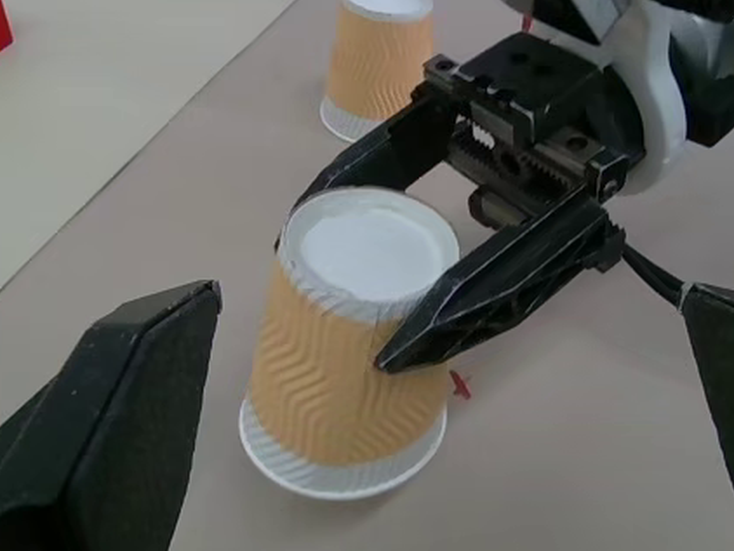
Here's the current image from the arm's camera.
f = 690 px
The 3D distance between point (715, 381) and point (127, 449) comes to 7.4 cm.
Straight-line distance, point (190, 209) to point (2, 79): 18.5 cm.
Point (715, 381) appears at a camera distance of 9.0 cm.
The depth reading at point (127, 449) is 6.9 cm.
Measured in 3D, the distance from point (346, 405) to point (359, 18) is 24.8 cm.
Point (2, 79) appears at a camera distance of 45.2 cm.
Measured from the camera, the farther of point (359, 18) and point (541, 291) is point (359, 18).
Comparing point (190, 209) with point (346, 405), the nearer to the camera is point (346, 405).
